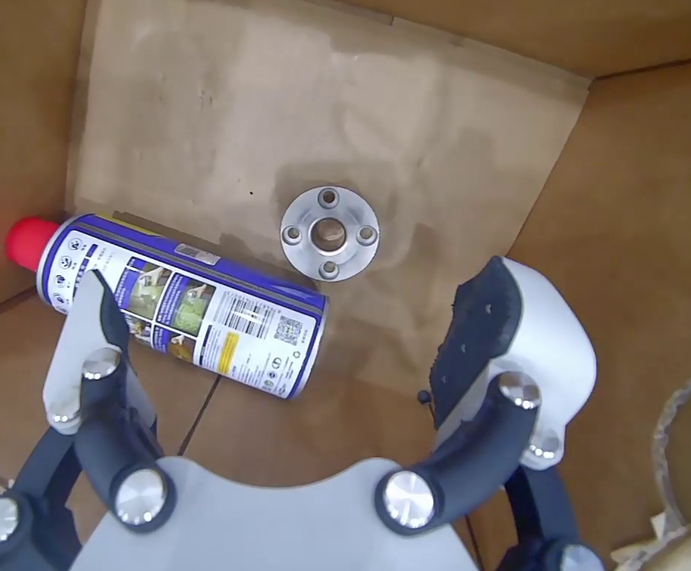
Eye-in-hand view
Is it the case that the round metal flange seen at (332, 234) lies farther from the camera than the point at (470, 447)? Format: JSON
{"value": true}

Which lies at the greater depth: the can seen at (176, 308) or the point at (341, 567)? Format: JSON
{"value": "can seen at (176, 308)"}

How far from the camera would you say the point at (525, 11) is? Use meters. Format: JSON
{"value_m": 0.139}

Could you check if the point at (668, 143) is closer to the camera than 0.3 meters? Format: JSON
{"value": true}

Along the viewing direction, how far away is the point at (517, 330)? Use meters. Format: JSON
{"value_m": 0.080}

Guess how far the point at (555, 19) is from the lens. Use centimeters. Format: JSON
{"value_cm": 13.9}

